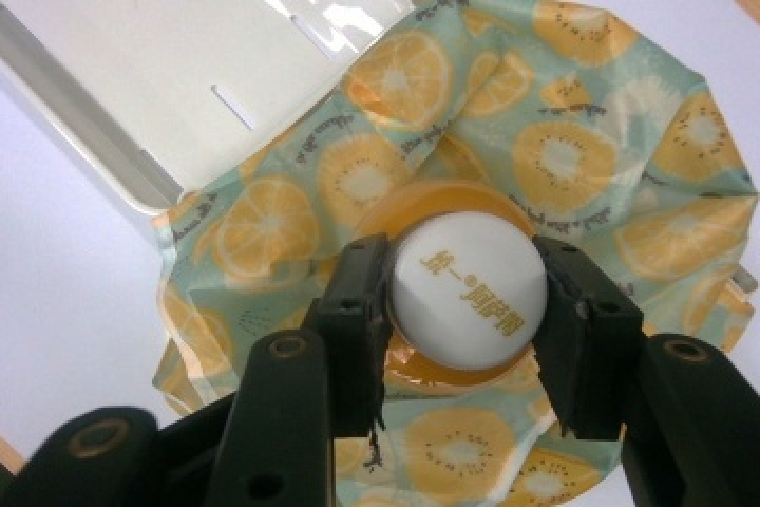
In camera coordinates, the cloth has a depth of 23.0cm.
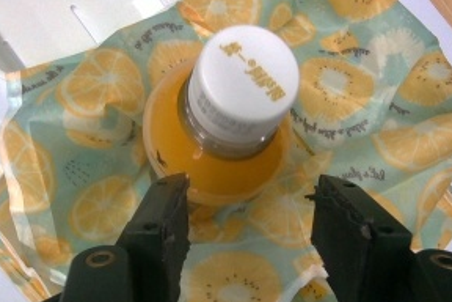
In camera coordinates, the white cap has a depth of 9.1cm.
